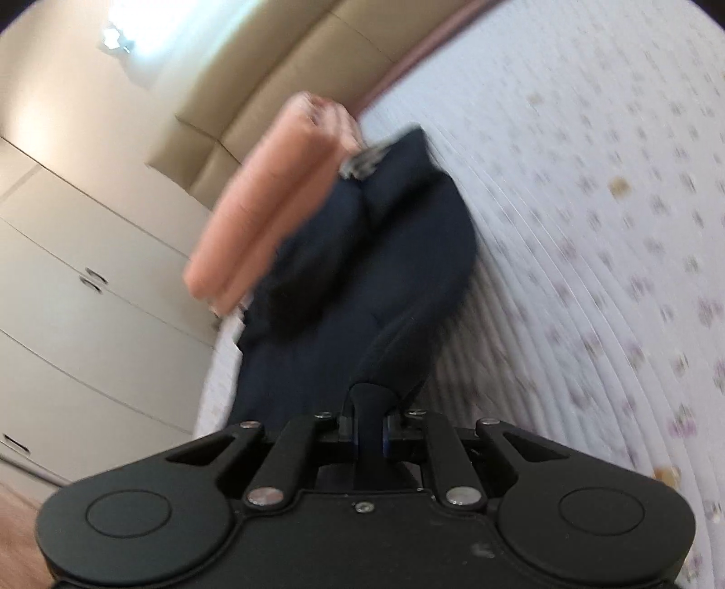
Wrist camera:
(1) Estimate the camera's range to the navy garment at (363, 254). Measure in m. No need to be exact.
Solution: It's 0.41 m away.
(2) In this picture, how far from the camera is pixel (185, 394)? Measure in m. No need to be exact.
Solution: It's about 1.35 m away.
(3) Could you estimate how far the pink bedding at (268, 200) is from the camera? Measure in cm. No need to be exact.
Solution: About 64 cm.
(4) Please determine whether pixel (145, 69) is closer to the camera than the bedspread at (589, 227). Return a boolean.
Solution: False
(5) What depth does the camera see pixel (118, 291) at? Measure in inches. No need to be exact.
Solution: I'd say 51 in.
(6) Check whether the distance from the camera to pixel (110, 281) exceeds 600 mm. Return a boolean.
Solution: True
